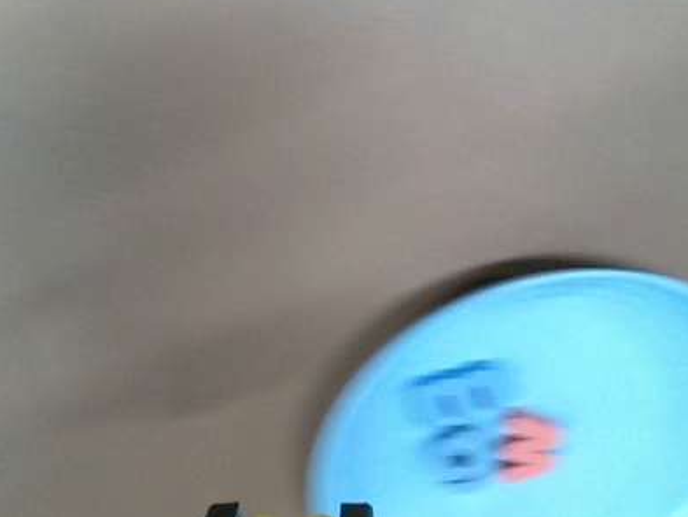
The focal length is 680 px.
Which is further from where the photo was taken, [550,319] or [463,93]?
[550,319]

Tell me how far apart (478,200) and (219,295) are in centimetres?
10.4

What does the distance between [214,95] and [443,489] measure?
194 millimetres

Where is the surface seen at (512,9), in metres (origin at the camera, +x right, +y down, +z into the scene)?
(0.055, -0.081, 0.224)

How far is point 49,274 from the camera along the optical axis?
0.254 m

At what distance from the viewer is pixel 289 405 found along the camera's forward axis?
0.929 ft

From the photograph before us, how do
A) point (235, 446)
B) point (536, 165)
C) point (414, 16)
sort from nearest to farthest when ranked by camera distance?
point (414, 16) < point (536, 165) < point (235, 446)

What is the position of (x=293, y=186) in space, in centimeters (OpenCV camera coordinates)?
(-1.8, -2.6, 24.5)

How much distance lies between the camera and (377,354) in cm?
27.4

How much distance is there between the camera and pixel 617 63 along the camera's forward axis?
0.233 metres

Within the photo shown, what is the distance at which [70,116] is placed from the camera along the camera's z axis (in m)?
0.231

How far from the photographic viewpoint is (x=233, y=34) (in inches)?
8.77

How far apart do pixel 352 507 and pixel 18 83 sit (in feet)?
0.576

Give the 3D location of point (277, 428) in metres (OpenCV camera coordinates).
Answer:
(-0.029, 0.073, 0.288)

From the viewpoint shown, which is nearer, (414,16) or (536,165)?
(414,16)

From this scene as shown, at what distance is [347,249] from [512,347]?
7.8cm

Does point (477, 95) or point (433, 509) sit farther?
point (433, 509)

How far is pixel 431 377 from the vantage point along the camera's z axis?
275mm

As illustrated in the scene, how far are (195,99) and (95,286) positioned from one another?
8.3cm

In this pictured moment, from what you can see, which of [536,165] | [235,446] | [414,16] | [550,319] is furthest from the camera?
[235,446]

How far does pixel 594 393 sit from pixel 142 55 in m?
0.219

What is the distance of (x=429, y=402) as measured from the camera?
10.91 inches

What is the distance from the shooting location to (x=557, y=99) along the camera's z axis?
23.6 centimetres
